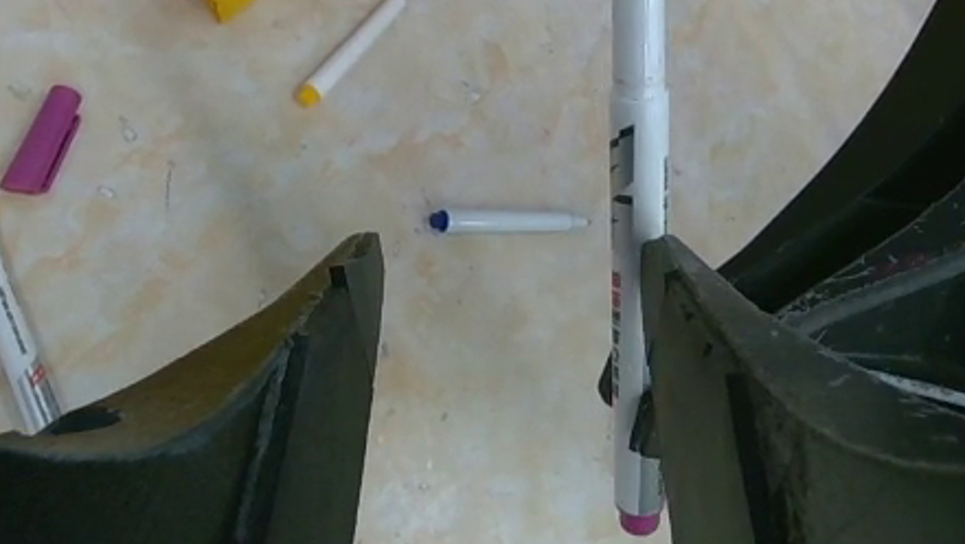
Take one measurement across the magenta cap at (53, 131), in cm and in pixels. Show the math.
Physical span ≈ 4.3 cm
Edge pixels: (20, 194), (76, 88)
Span in the image = √((76 − 20)² + (194 − 88)²) = 120 px
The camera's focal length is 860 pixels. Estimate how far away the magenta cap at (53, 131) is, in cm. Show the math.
Distance = focal length × physical span ÷ span in the image = 860 × 4.3 ÷ 120 = 30.8 cm
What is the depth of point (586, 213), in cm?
42.4
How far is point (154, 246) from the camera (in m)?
0.313
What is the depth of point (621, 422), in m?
0.168
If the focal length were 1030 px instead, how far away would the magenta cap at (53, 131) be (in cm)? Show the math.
Distance = focal length × physical span ÷ span in the image = 1030 × 4.3 ÷ 120 = 36.9 cm
